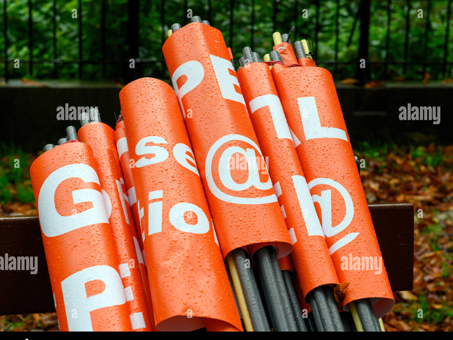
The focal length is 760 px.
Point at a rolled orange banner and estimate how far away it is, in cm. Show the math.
Location: (173, 213)
Opposite edges: (141, 79), (199, 327)
Size in the image = √((199 - 141)² + (327 - 79)²) = 255 px
True size ≈ 59.0 cm
Distance = focal length · true size / size in the image = 760 · 59.0 / 255 = 175.8 cm
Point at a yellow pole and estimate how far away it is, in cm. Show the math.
Location: (239, 293)
Opposite edges: (229, 254), (249, 330)
Size in the image = √((249 - 229)² + (330 - 254)²) = 79 px
True size ≈ 18.2 cm
Distance = focal length · true size / size in the image = 760 · 18.2 / 79 = 175.1 cm
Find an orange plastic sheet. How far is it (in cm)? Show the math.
Location: (334, 182)
Opposite edges: (297, 68), (377, 316)
Size in the image = √((377 - 297)² + (316 - 68)²) = 261 px
True size ≈ 65.9 cm
Distance = focal length · true size / size in the image = 760 · 65.9 / 261 = 191.9 cm
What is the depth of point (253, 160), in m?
1.84
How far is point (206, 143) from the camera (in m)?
1.85
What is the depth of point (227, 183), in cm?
180.5
